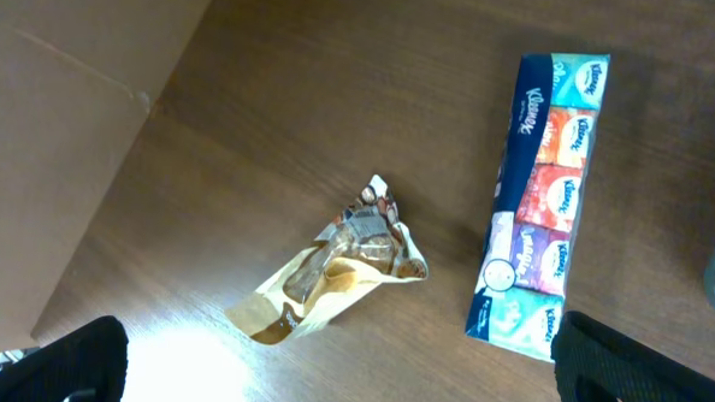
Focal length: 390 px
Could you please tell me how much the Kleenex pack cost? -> I'm afraid the price of the Kleenex pack can't be told from this photo.
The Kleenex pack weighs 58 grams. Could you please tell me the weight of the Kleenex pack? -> The Kleenex pack weighs 58 grams.
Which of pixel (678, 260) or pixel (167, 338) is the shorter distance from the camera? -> pixel (678, 260)
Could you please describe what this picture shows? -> A crumpled brown and cream wrapper and a long, colourful Kleenex pack lie on a dark brown wood-grain surface, with a plain brown cardboard-like panel at the upper left and the dark tips of a gripper at the bottom corners.
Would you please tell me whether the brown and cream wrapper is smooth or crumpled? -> The brown and cream wrapper is crumpled.
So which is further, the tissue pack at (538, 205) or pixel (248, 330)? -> pixel (248, 330)
